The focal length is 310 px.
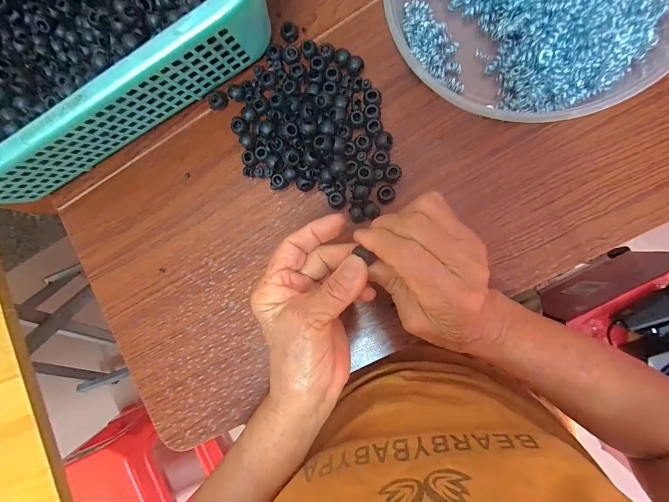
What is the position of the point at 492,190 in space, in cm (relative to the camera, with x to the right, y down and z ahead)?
(13.5, -5.1, 26.3)

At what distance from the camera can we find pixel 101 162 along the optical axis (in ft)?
1.040

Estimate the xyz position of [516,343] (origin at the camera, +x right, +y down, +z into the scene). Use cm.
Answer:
(12.8, 6.5, 21.7)

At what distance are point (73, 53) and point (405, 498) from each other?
0.462m

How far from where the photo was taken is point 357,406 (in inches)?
10.88

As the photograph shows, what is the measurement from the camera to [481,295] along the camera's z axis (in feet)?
0.569

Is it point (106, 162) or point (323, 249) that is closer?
point (323, 249)

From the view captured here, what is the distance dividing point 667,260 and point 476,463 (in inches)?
19.87

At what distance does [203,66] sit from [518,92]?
25.6 cm

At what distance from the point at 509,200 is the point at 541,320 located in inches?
3.89

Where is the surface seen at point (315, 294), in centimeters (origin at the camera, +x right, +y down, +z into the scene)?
(-1.2, 2.8, 19.8)

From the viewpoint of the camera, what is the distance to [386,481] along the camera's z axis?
20.6cm

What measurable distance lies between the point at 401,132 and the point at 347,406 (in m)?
0.250

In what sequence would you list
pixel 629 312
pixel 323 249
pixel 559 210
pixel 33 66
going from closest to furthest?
pixel 323 249
pixel 559 210
pixel 33 66
pixel 629 312

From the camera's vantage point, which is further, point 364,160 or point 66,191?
point 66,191

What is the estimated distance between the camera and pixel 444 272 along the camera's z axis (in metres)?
0.178

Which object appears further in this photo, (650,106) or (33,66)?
(33,66)

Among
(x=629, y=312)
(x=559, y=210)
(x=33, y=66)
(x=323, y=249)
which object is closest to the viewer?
(x=323, y=249)

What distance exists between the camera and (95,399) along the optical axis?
2.739ft

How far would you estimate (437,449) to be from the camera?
0.713 feet

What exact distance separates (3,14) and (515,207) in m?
0.509

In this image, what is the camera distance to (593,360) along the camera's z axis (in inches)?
8.85

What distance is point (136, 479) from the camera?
64.9 centimetres
